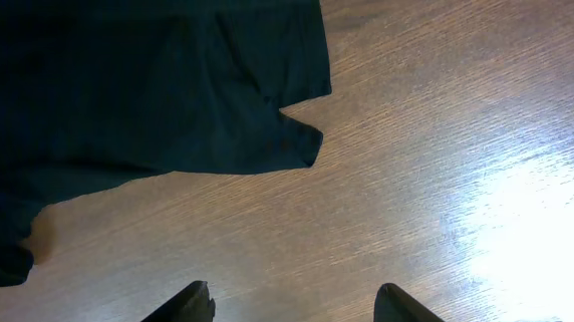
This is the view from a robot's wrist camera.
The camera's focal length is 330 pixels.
Prompt: Lining up with the dark cloth at pixel (x=124, y=94) — what's the left/right and up/down move for the gripper? (in inches) Answer in JSON. Positive means left and down.
Response: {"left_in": 5.9, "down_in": -0.8}

Prompt: Camera-to-dark cloth at pixel (x=124, y=94) range? (in inches) Answer in JSON.
Response: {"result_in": 11.3}

